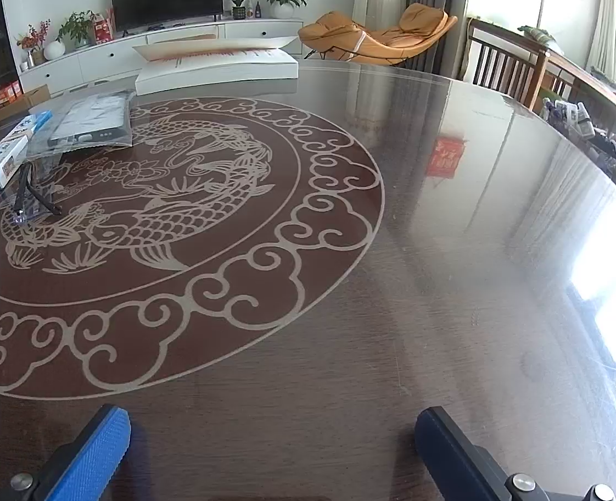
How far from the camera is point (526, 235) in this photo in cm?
20.9

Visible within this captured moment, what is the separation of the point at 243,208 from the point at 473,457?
0.548 feet

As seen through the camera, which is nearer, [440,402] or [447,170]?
[440,402]

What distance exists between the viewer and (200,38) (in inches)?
82.35

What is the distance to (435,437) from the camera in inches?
3.59

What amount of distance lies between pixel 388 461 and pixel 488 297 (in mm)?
104

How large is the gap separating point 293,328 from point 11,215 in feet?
0.771

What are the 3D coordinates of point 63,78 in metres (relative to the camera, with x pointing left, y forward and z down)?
(1.946, 2.042, -1.588)

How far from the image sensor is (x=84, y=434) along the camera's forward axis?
73mm

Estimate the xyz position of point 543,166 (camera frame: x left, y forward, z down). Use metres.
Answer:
(-0.280, 0.325, -0.114)

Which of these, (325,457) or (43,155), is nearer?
(325,457)

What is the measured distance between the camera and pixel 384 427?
0.109 meters

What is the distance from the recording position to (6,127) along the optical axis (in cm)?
35.8

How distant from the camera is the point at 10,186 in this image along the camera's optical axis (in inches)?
8.59

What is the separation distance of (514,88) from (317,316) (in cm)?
229.5

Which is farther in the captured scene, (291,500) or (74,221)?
(74,221)

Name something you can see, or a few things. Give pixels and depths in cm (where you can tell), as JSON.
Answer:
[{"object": "dark glass table", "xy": [430, 263]}, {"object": "flat white box", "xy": [216, 66], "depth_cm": 37.6}]

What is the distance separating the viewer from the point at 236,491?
0.088 m
